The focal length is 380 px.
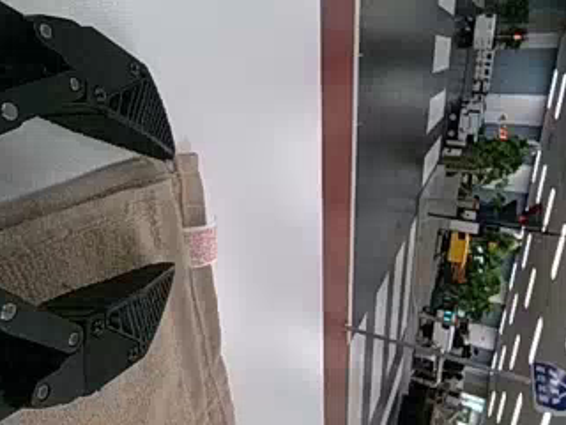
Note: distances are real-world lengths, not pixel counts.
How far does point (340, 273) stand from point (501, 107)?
13.176m

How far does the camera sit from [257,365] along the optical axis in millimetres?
351

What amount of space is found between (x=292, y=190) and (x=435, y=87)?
6.756m

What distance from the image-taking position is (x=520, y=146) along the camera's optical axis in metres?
8.541

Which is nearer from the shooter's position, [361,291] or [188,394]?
[188,394]

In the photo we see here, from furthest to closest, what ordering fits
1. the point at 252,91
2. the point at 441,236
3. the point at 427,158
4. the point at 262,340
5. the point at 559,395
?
the point at 441,236 > the point at 427,158 > the point at 559,395 > the point at 262,340 > the point at 252,91

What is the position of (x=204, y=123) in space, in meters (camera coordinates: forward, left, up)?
(0.241, 0.048, 0.055)

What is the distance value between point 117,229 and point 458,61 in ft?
33.056

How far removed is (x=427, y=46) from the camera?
5.148m

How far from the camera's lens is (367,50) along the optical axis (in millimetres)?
3006

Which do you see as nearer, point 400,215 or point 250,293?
point 250,293

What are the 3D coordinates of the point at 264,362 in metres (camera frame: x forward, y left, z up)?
(0.361, 0.017, -0.140)

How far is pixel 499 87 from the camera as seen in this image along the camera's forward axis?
13.108 m

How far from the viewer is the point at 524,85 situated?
41.566 ft

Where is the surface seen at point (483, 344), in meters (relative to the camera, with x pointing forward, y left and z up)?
(12.774, -6.967, -4.576)

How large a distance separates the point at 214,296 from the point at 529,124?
51.546ft

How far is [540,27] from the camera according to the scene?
38.565ft

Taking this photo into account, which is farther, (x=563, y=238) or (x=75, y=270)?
(x=563, y=238)

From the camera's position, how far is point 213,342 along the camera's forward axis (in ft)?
0.856

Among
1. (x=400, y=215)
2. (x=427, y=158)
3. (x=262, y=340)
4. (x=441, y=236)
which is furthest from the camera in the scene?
(x=441, y=236)

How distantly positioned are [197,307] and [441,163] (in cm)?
861.9

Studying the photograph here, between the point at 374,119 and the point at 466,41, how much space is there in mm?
7449

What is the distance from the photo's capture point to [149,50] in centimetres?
19.8
